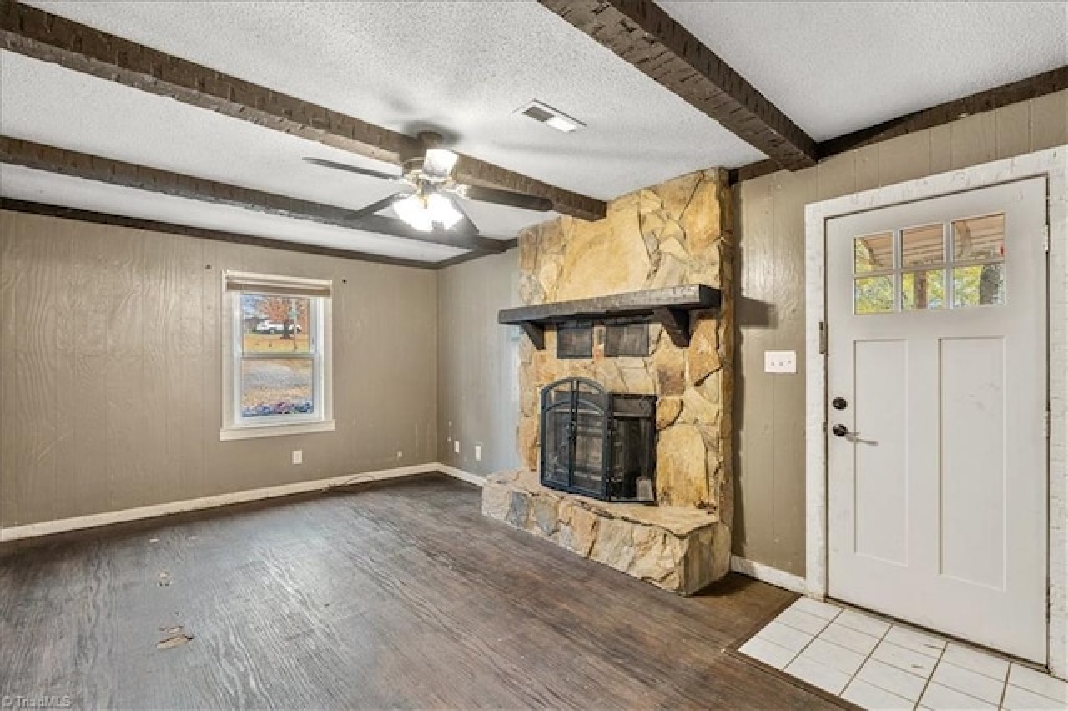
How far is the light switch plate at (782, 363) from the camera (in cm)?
288.7
